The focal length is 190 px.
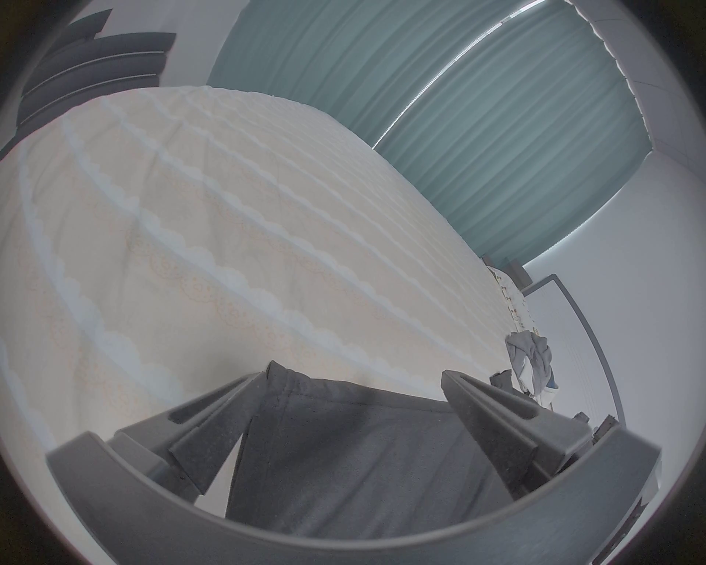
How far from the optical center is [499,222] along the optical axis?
1300 mm

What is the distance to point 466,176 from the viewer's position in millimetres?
1156

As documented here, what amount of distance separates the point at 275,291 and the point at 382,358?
0.11m

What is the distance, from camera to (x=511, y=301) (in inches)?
39.59

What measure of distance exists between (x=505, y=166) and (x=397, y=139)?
2.678 feet

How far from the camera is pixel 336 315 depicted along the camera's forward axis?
16.5 centimetres

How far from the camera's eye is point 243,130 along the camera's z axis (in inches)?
9.29

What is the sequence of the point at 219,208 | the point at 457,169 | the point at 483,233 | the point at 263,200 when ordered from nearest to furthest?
the point at 219,208
the point at 263,200
the point at 457,169
the point at 483,233

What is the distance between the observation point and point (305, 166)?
28.8 cm

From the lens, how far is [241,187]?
17.2cm

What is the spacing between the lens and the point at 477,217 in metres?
1.33

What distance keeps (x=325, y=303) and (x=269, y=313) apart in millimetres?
52

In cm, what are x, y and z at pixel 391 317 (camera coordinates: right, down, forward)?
(4.5, 3.9, 21.3)

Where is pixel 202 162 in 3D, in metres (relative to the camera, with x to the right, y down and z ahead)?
(-0.163, -0.131, 0.153)

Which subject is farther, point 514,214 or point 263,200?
point 514,214

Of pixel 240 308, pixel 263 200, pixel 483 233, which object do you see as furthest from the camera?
pixel 483 233

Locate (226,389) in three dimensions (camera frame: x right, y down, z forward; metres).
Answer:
(-0.053, 0.045, 0.065)

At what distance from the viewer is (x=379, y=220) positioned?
34.6 centimetres

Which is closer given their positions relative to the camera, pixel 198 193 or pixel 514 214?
pixel 198 193

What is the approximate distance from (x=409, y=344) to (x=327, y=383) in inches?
4.60

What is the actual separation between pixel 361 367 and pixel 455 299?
322mm

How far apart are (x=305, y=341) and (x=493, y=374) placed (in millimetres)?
423
